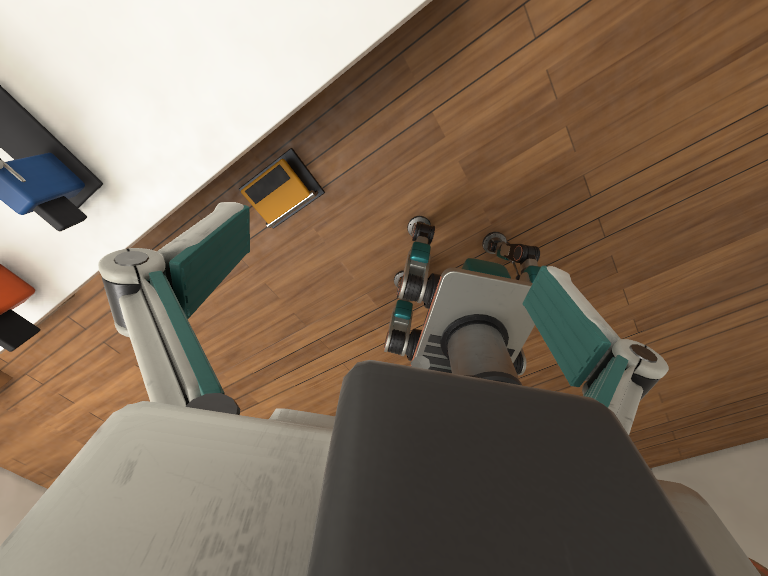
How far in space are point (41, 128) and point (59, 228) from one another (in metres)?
0.135

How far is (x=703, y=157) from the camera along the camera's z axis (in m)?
1.233

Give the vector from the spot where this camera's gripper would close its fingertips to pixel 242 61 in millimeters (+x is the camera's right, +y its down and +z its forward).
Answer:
(-175, -256, 235)

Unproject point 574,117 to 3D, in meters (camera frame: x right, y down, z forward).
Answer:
(0.660, -0.590, 1.178)

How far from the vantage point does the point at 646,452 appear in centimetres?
217.5

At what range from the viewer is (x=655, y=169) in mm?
1260

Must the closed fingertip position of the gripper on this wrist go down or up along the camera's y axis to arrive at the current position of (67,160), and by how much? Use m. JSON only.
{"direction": "up", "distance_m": 0.160}

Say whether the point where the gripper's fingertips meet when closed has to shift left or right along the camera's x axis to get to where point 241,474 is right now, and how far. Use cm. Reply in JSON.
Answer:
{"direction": "left", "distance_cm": 2.4}

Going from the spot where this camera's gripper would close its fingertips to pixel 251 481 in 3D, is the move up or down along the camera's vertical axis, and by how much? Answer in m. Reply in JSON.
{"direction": "down", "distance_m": 0.040}

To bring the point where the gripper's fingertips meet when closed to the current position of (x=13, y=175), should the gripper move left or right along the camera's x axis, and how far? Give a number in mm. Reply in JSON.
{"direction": "left", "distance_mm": 453}

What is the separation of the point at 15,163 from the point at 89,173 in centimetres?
7.1

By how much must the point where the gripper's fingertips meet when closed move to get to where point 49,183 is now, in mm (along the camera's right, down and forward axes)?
(-441, -120, 271)

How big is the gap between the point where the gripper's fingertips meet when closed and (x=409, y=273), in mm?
852

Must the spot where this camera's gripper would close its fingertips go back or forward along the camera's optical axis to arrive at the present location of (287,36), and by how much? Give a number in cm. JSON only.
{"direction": "forward", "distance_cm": 22.1}

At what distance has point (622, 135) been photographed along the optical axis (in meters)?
1.203

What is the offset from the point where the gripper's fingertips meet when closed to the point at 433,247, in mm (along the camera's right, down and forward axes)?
(207, -158, 1288)

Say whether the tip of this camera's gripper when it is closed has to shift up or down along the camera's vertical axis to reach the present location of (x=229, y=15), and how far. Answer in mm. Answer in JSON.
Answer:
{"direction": "up", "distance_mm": 292}

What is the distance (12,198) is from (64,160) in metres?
0.087

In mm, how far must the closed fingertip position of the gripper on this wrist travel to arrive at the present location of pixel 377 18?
355

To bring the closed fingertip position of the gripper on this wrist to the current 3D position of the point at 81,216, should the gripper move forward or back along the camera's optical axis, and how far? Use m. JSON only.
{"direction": "forward", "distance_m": 0.298}
